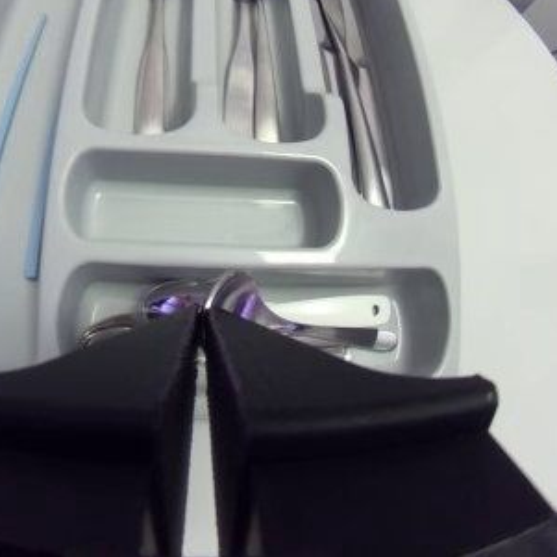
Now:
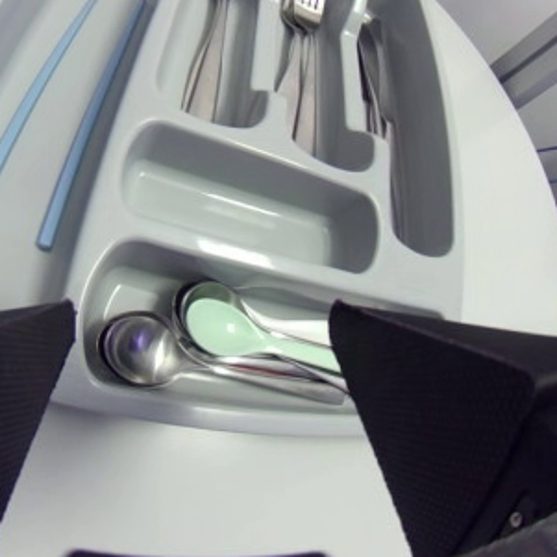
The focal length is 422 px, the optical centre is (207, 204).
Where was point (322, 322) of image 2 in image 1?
[306, 297]
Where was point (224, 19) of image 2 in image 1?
[162, 13]
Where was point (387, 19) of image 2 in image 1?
out of view
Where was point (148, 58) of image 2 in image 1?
[73, 89]
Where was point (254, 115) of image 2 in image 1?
[191, 110]
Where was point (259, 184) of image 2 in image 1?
[211, 176]
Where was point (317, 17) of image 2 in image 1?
out of view
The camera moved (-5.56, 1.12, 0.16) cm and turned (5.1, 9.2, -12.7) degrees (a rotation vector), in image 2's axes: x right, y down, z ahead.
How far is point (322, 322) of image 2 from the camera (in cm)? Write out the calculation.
In image 1: (306, 297)
Lens distortion: too large to triangulate
Depth ≈ 20.5 cm
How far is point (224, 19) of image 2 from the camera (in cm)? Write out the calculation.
In image 1: (162, 13)
Lens distortion: too large to triangulate
Depth ≈ 26.9 cm
